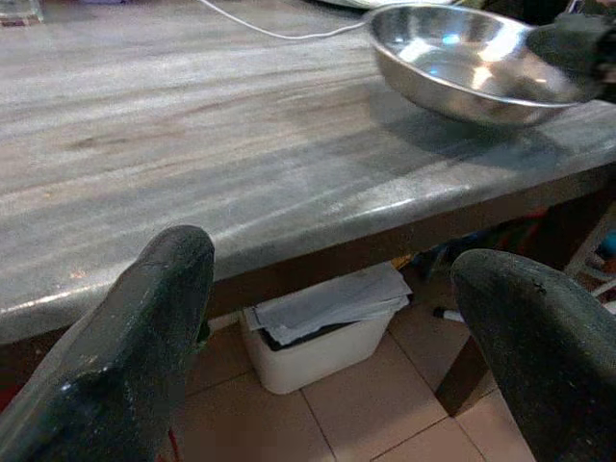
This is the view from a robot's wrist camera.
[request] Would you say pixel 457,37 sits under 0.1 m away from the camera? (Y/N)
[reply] N
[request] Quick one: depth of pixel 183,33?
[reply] 0.381 m
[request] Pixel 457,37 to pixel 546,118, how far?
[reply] 0.114 m
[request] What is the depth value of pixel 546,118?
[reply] 0.231 m
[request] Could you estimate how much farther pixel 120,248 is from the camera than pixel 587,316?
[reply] 0.086 m
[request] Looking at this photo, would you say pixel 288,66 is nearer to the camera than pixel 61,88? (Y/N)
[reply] N
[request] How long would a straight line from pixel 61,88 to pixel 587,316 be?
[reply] 0.310 m
